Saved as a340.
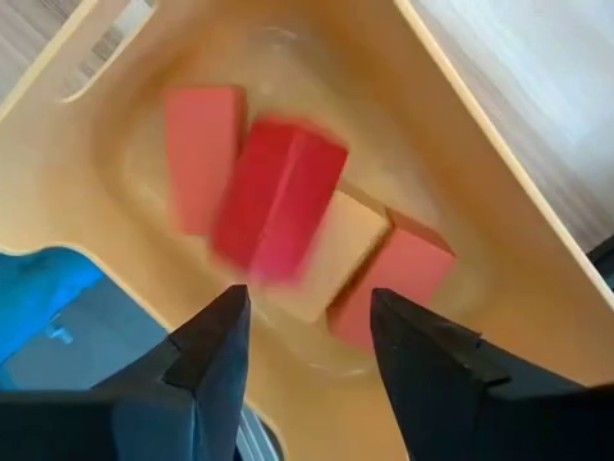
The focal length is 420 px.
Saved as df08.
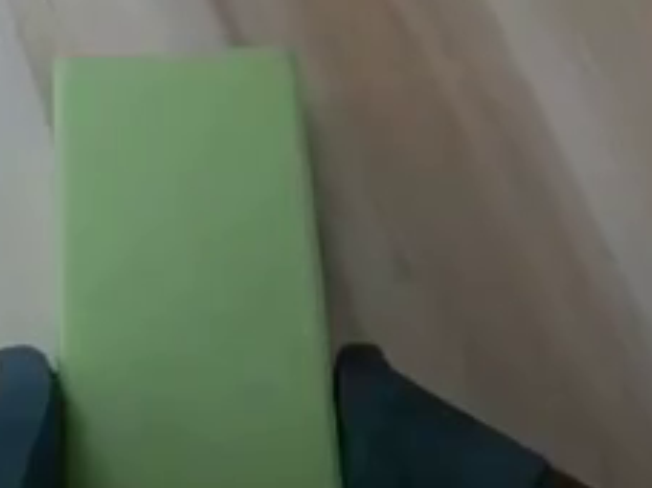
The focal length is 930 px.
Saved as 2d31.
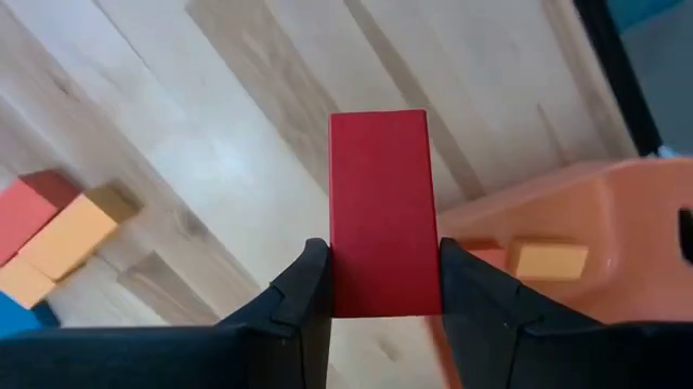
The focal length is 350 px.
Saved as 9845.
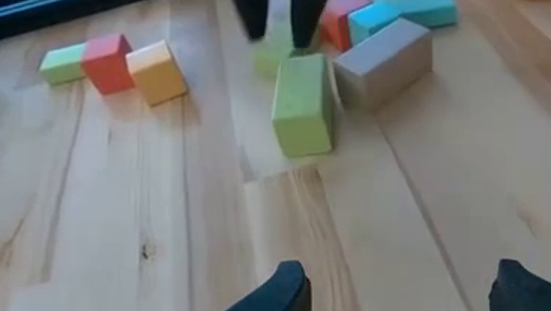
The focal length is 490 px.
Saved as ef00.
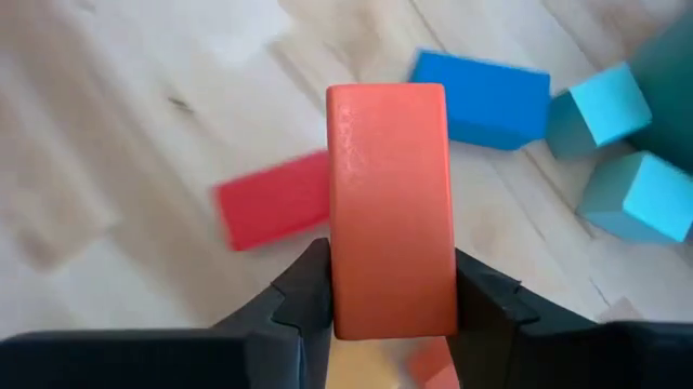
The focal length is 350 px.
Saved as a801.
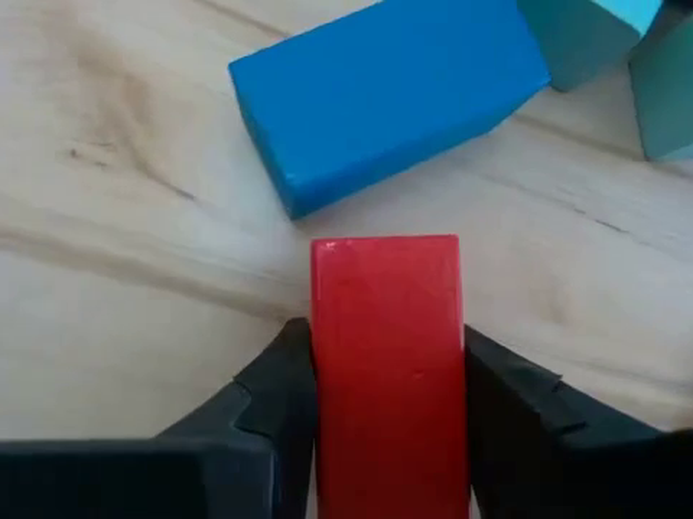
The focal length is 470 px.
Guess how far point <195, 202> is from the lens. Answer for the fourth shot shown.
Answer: Point <195, 202> sits about 291 mm away.
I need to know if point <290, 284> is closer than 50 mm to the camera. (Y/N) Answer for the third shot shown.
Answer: N.
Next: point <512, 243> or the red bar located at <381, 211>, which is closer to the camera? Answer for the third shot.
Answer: The red bar located at <381, 211>, I think.
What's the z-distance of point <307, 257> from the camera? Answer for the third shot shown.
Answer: About 92 mm.
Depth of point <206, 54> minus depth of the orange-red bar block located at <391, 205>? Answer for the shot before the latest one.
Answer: 100 mm more distance.
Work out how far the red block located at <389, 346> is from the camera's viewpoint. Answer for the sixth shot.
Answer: About 87 mm.
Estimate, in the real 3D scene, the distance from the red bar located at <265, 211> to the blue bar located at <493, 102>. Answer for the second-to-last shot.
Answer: 110 mm
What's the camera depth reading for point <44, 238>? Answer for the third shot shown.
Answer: Depth: 221 mm.
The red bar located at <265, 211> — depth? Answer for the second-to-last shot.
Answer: Estimated at 151 mm.
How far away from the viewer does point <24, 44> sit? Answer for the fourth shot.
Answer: I'd say 508 mm.
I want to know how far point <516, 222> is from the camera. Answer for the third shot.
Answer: It's roughly 298 mm from the lens.
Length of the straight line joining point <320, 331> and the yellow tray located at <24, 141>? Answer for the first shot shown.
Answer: That's roughly 159 mm.
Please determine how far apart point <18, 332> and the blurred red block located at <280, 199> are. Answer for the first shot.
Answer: roughly 453 mm
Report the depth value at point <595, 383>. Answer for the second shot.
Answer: About 113 mm.
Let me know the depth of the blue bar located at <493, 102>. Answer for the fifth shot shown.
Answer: Looks like 153 mm.
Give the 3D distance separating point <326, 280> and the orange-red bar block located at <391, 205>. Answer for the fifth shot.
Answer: It comes to 23 mm.
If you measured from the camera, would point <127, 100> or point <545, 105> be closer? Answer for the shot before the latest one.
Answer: Point <545, 105> sits closer.
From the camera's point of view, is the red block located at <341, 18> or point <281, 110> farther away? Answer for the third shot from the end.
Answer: The more distant is the red block located at <341, 18>.
